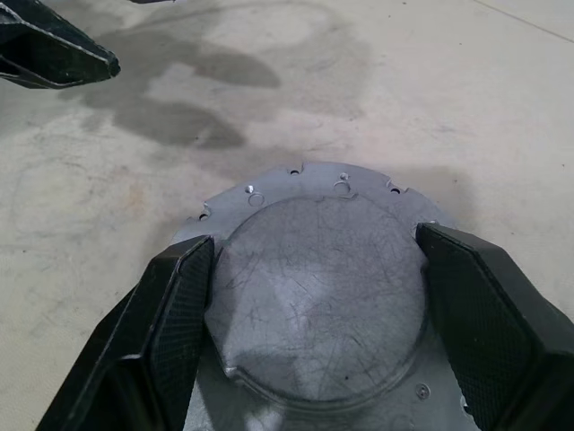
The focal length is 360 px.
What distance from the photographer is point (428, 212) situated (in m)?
0.11

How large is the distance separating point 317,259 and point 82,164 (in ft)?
0.38

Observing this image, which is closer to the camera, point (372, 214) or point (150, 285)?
point (150, 285)

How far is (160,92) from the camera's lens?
0.17m

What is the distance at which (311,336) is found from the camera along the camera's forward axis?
0.269 feet

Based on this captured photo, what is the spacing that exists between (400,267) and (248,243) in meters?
0.04

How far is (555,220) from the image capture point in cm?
12.6

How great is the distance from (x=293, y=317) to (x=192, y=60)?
0.15m

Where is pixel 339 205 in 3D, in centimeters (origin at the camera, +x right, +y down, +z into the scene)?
(1.7, -0.3, 10.2)

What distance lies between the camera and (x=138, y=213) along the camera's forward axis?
136 mm

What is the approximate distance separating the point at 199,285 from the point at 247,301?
1.2 cm

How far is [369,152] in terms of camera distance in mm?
150

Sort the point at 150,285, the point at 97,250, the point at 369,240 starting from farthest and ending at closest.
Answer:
the point at 97,250 > the point at 369,240 > the point at 150,285

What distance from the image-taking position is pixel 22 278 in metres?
0.12

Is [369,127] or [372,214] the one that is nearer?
[372,214]

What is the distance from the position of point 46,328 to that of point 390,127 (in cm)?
15.2

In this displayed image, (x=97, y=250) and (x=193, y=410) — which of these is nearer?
(x=193, y=410)

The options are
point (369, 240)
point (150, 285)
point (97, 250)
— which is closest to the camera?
point (150, 285)

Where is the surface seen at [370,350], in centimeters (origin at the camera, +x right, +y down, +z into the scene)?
(2.0, 3.1, 8.0)

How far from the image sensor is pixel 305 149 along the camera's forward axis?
0.15 metres

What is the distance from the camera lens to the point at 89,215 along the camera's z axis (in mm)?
137

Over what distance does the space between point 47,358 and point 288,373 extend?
8.0 cm

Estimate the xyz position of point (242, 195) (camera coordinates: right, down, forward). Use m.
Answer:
(-0.013, -0.006, 0.113)
